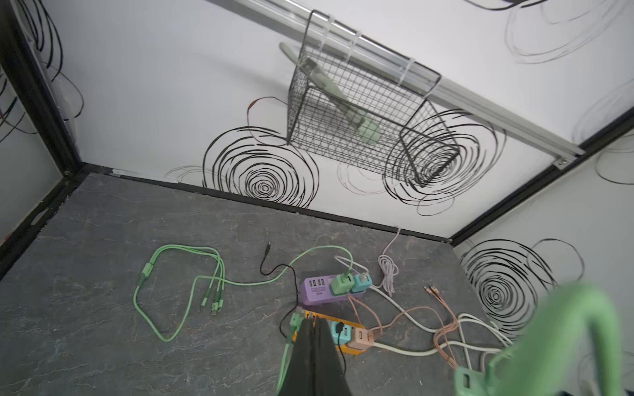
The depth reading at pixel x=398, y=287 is 625 millimeters.
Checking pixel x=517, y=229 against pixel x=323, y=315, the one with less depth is pixel x=323, y=315.
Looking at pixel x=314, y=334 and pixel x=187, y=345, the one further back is pixel x=187, y=345.
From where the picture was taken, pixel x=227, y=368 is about 380 millimeters away.
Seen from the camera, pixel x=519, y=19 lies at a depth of 382 millimeters.
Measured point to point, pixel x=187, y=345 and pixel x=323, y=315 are 252 millimeters apart.
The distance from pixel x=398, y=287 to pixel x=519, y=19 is 589 millimeters.
